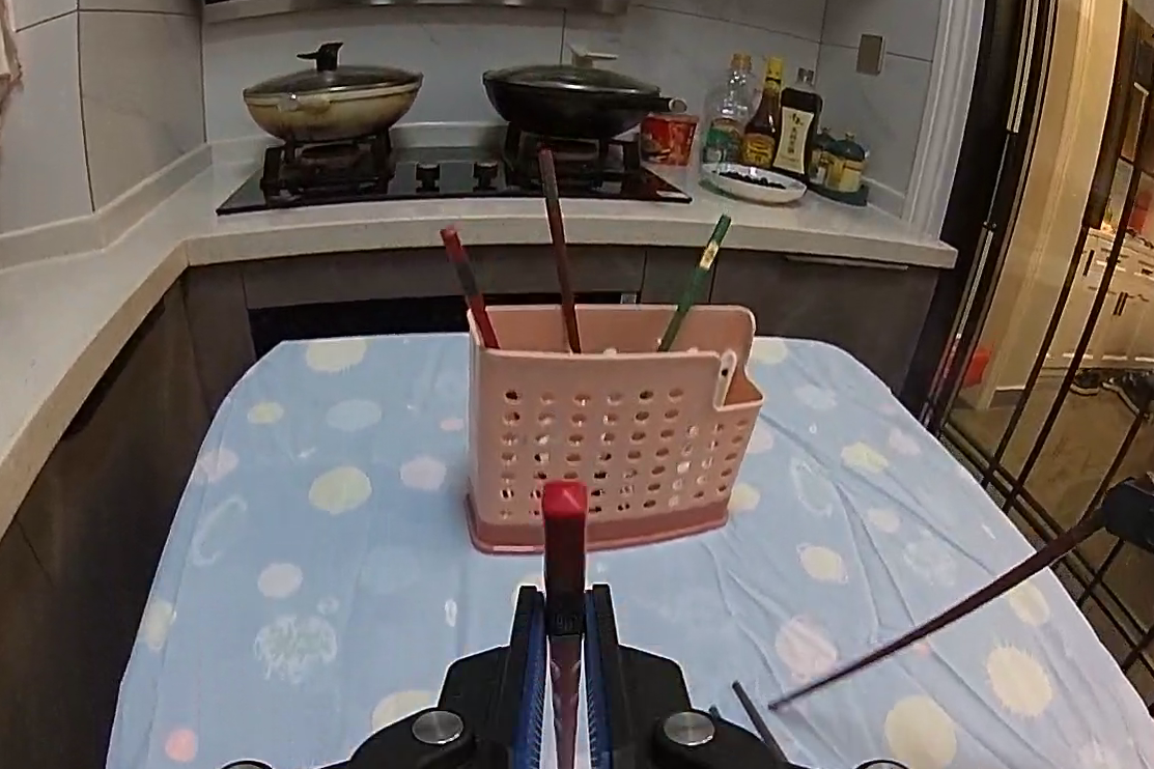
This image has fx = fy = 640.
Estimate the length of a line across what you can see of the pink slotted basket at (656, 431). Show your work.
Physical size ≈ 15.9 cm
Edge pixels: (615, 306), (615, 546)
Size in the image = 546 - 306 = 240 px
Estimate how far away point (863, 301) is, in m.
1.07
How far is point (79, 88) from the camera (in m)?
0.58
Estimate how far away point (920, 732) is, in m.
0.31
